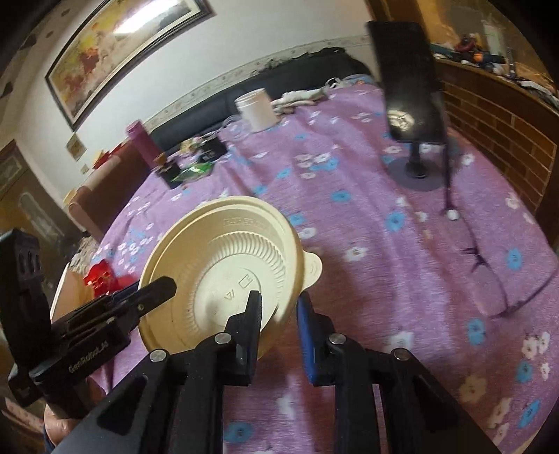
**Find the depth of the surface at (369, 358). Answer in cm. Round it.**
about 7 cm

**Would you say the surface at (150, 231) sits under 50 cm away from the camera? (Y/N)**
Y

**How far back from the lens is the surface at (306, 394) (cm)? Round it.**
about 13 cm

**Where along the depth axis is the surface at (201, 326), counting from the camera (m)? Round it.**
about 0.18 m

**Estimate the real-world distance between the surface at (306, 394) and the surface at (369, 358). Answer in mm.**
about 94 mm

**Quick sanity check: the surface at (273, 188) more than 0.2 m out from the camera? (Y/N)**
Y

